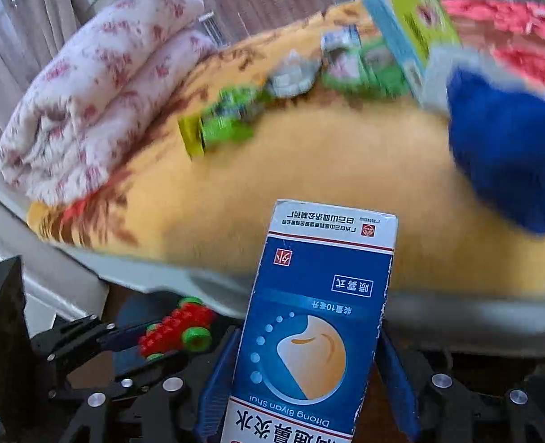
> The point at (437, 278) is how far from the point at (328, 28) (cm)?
56.9cm
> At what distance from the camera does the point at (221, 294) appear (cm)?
50.1cm
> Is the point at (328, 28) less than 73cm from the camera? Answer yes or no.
yes
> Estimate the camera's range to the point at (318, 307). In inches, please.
3.8in
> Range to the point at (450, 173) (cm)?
15.7cm
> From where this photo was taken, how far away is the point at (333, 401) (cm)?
7.9cm
